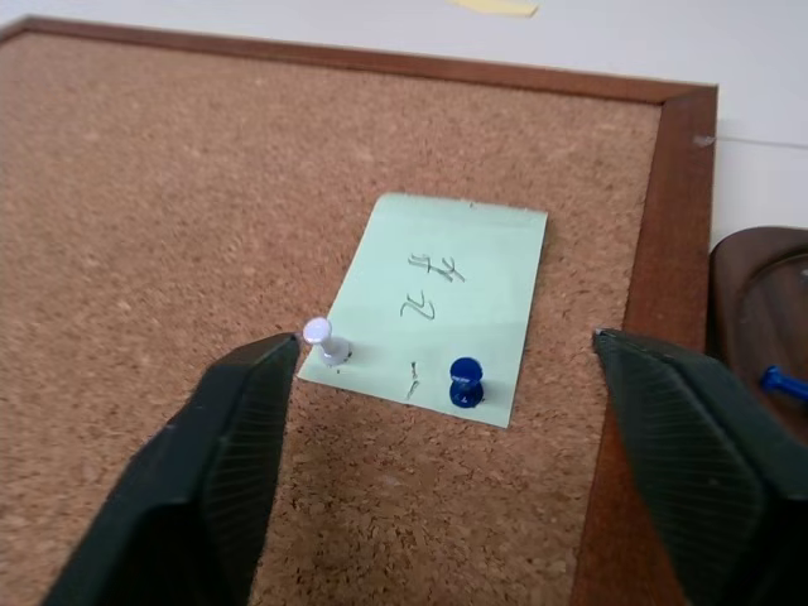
The blue pushpin near (466, 383) is fixed in place; which horizontal direction should the white pushpin near (321, 338) be shifted to reach it? Answer: Right
If the white pushpin near (321, 338) were picked up and set down at the green note, which way would it have moved across the image: left or right? Answer: Right
Quick check: is the green note narrow enough for fingers that open to 3 centimetres? Reply YES or NO. Answer: NO
Compared to the tray near (758, 297), does the blue pushpin near (466, 383) lie to the left or the right in this wrist-camera image? Answer: Left
